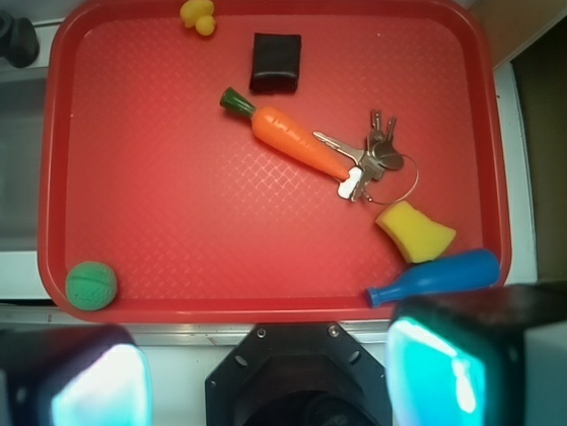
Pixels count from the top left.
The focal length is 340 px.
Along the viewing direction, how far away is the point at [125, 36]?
330 mm
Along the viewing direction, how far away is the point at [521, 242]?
331 mm
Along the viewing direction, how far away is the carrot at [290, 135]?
307 mm
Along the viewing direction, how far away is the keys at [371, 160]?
320 mm
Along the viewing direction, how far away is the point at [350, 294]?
309 mm
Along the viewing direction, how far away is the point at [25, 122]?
325 mm
